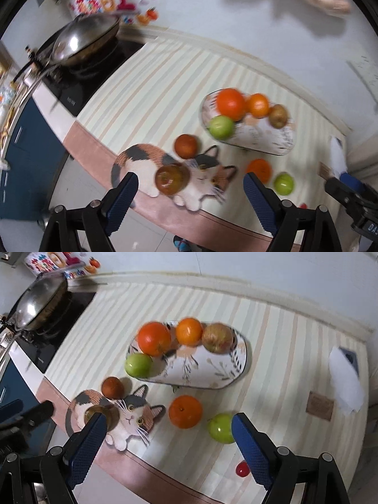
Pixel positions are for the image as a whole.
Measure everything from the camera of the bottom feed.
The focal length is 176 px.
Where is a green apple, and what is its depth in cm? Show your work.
Position in the image: (138, 365)
Endpoints: (124, 364), (153, 366)
Apparent span = sqrt((153 - 124)^2 + (366 - 364)^2) = 29 px
Physical span ≈ 6.0 cm
Depth = focal length * physical span / apparent span = 176 * 6.0 / 29 = 36.4 cm
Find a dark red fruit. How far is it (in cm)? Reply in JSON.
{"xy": [112, 388], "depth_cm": 36.5}
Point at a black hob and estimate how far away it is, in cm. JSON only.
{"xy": [56, 336], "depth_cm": 61.0}
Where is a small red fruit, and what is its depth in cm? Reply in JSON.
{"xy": [243, 468], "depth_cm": 24.8}
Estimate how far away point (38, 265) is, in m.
0.72
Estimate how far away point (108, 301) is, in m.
0.59
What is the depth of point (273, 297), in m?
0.36
